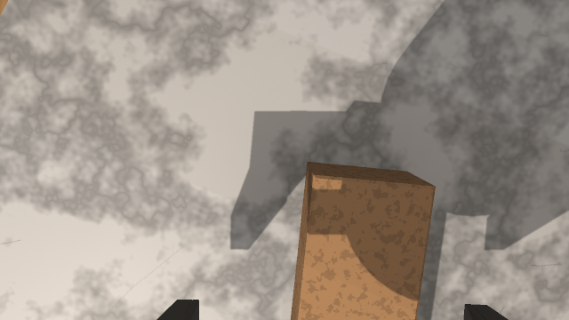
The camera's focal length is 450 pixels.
Q: Which lies at the greater depth: the surface at (180, 70) or the box at pixel (361, 244)?
A: the surface at (180, 70)
Q: Which lies at the greater depth: the surface at (366, 253) or the surface at (37, 265)?
A: the surface at (37, 265)
Q: Distance of the surface at (312, 159) from the lens?
A: 0.162 meters
Q: Determine whether the surface at (192, 157) is positioned at a distance of less than 0.28 meters from the camera. (Y/N)
A: Y
Q: At what distance from the camera does the surface at (487, 203) appear?
A: 0.164 meters
Q: What's the depth to the surface at (324, 35)?
A: 0.156 meters
